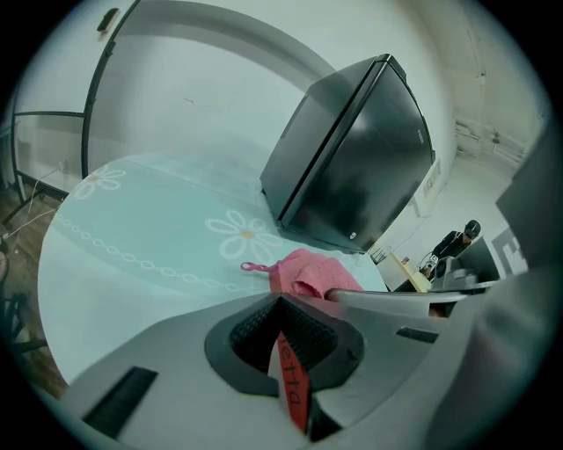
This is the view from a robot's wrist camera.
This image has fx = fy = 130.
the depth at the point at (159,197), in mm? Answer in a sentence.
The point at (159,197) has a depth from the camera of 200 mm.
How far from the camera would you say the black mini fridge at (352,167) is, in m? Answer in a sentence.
The black mini fridge at (352,167) is at a depth of 0.23 m.
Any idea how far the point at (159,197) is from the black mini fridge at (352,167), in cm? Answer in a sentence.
The point at (159,197) and the black mini fridge at (352,167) are 38 cm apart.
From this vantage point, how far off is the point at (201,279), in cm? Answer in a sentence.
In camera coordinates, the point at (201,279) has a depth of 14 cm.
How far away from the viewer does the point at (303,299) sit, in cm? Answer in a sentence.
From where the picture was taken, the point at (303,299) is about 9 cm away.
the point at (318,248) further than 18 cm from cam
Yes.
